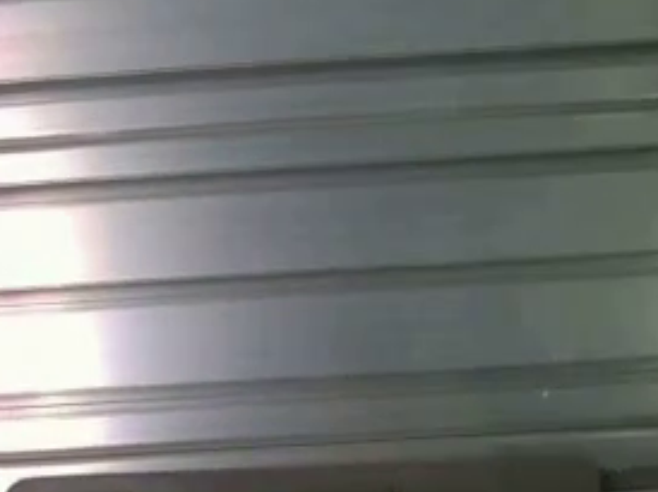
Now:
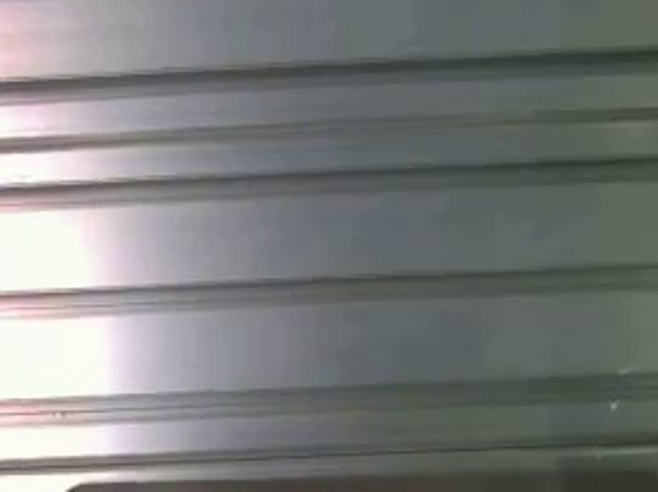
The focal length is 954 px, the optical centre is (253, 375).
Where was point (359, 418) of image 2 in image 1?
[297, 409]
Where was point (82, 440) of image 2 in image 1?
[34, 434]
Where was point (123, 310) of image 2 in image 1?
[78, 307]
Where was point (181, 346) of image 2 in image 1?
[134, 341]
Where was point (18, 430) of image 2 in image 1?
out of view
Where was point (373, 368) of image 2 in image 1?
[311, 360]
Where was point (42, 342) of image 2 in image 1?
out of view
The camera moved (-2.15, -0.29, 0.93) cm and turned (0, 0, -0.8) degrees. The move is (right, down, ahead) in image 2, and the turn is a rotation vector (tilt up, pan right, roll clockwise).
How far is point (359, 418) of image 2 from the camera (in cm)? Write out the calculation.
Match in image 1: (297, 409)
Lens distortion: small
Corrected for the turn = (297, 409) rotated by (0, 0, 0.8) degrees = (297, 410)
Parallax in x = 297 − 359 = -62 px
Pixels from centre = 297 − 253 = 44 px
Depth = (focal length × move right − pixels from centre × move ahead) / parallax = (954 × (-2.15) − 44 × 0.93) / (-62) = (-2051.1 − 40.92) / (-62) = -2092.02 / (-62) = 33.7 cm
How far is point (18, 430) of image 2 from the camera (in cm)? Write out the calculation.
Match in image 1: out of view, so can't triangulate
Depth by eye ≈ 34.7 cm
